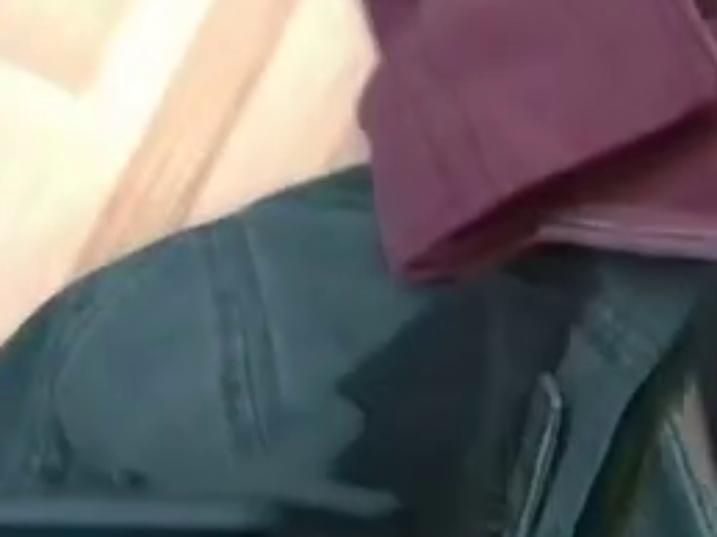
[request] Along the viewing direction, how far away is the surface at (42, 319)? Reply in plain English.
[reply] The distance between the lens and the surface at (42, 319) is 278 millimetres.
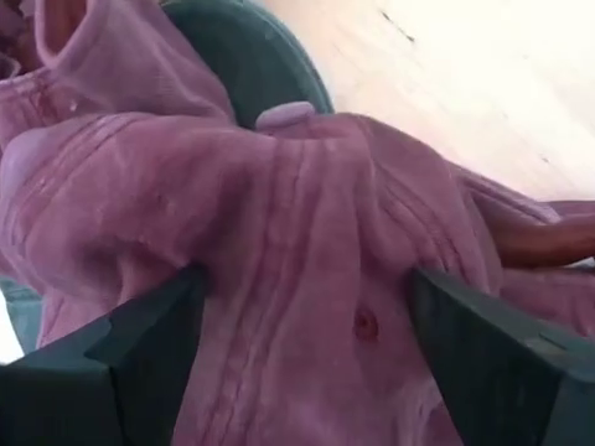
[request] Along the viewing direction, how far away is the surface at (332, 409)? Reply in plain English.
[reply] The distance between the lens and the surface at (332, 409) is 111 millimetres.
